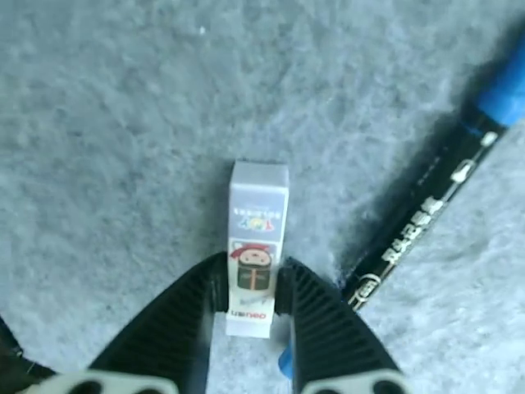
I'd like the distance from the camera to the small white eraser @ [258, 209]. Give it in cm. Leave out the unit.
9.8
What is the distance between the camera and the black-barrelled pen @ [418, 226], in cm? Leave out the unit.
10.6
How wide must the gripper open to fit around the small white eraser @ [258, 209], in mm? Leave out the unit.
16
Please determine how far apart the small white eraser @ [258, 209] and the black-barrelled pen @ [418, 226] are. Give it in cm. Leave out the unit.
4.6
